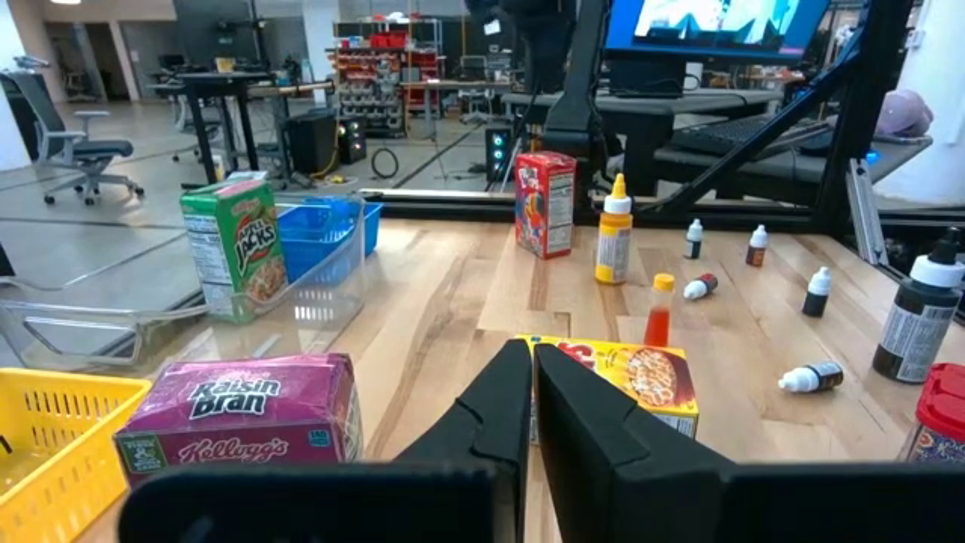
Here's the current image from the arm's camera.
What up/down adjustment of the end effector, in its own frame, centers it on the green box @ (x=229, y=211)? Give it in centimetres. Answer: Shift 4.1 centimetres down.
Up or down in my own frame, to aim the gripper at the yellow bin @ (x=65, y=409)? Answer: It's down in the gripper's frame.
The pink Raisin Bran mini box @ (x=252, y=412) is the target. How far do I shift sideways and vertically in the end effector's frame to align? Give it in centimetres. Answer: Shift 9.5 centimetres left and 5.1 centimetres down.
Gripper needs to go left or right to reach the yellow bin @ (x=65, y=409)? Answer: Left, no doubt.
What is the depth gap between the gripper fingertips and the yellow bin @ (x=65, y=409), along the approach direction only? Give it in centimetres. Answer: Around 18.0 centimetres forward.
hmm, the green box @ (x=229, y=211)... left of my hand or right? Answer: Pretty sure it's left.
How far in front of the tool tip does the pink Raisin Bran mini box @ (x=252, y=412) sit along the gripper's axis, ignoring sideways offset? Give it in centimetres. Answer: 5.2 centimetres more.
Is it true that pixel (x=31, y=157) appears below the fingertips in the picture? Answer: No.
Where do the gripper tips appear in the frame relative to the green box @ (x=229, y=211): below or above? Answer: The gripper tips appear below the green box @ (x=229, y=211) in the frame.
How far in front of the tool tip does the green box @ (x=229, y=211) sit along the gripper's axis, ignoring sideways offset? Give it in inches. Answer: 13.4 inches ahead.
